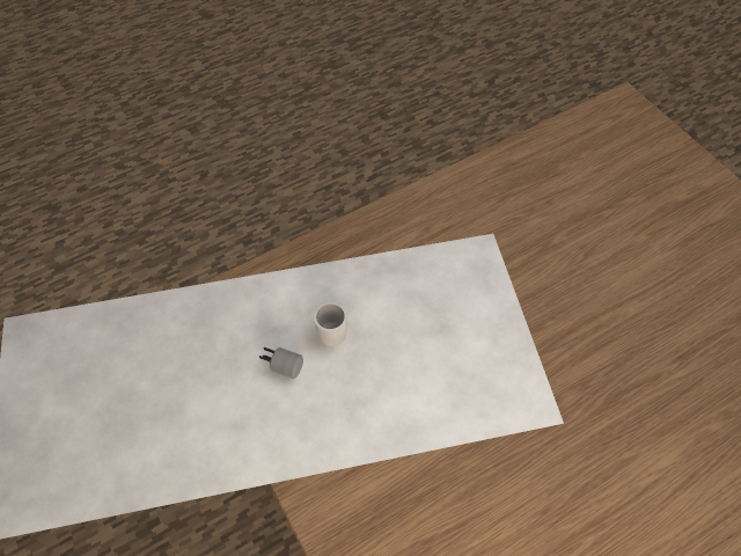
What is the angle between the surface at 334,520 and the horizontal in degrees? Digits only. 0
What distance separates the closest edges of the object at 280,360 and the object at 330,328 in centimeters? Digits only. 3.4
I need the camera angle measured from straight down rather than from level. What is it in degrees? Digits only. 32
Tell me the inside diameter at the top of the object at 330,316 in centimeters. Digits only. 3.6
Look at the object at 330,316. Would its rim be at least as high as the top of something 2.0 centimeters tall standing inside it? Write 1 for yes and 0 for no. 1
